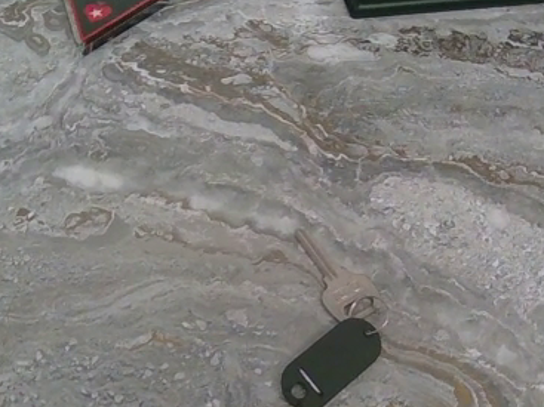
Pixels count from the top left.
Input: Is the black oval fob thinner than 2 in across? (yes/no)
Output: yes
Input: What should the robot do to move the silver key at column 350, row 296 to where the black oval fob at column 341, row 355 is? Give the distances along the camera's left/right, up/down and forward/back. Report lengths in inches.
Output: left: 0.2, then down: 0.9, then back: 0.7
